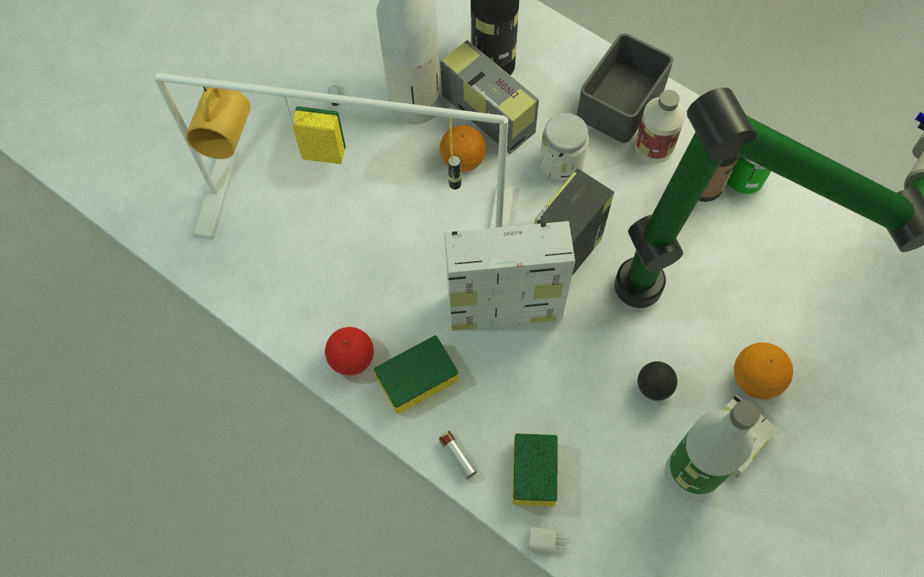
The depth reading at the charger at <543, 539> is 1.31 meters.
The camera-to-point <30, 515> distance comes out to 2.21 meters.
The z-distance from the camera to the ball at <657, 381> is 1.36 meters.
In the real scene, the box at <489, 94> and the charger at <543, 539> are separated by 0.68 meters, point to point.
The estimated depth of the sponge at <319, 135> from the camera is 1.33 meters.
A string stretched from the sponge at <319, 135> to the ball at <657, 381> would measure 0.59 meters.
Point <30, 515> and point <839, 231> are 1.84 meters apart.
